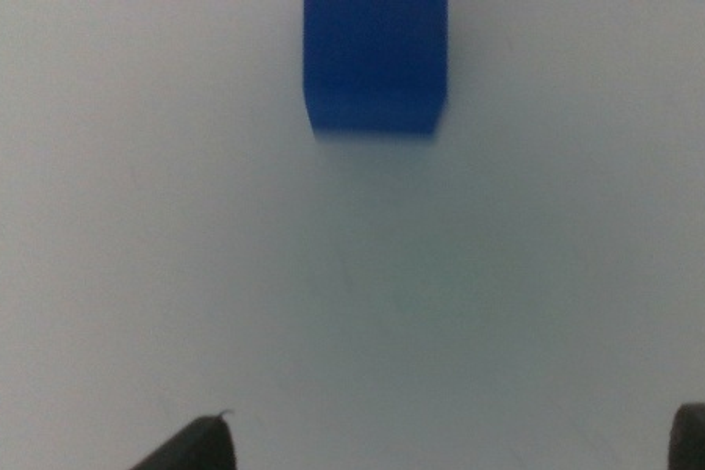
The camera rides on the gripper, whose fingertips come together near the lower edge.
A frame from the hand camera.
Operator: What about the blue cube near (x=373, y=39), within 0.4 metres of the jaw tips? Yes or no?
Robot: yes
